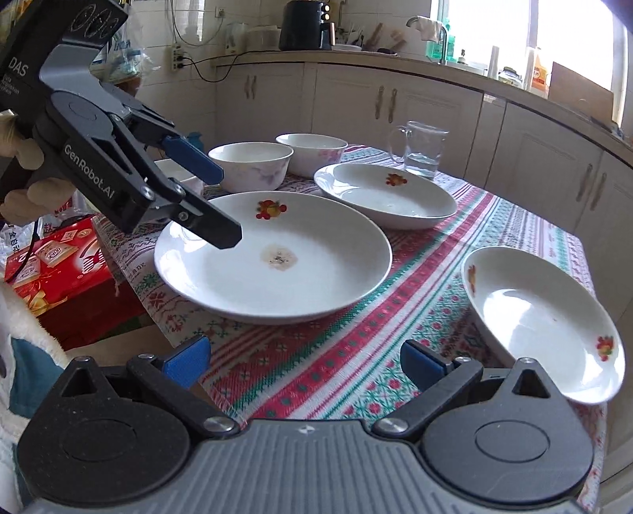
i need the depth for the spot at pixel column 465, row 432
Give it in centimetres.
4.9 centimetres from the camera.
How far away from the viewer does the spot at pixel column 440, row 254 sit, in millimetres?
282 millimetres from the camera.
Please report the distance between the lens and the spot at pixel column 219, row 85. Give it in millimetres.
1550 millimetres or so.
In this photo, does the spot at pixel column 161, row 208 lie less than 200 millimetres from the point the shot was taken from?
yes
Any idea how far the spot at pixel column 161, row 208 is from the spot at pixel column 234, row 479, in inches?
Somewhere around 4.4 inches.
